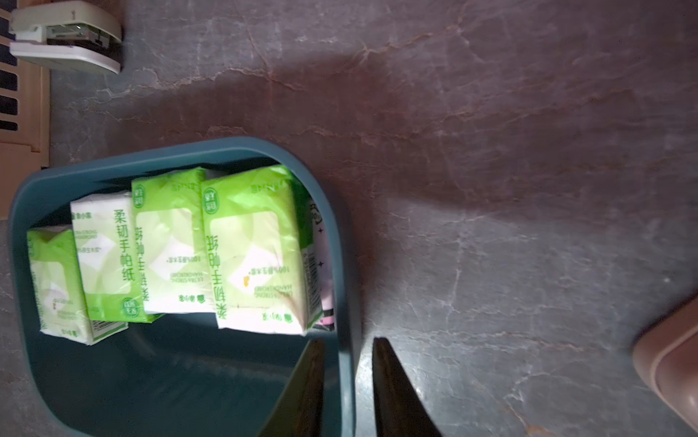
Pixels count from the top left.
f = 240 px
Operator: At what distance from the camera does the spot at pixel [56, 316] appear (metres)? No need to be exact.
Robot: 0.17 m
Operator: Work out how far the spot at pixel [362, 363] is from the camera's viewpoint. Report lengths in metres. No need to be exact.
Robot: 0.17 m
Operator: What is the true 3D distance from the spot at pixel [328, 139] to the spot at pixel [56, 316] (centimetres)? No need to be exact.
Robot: 22 cm
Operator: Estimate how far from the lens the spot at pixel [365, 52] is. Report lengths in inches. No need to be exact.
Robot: 6 in
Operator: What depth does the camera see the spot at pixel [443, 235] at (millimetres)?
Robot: 149 mm
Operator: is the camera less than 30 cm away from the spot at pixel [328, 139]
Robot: yep
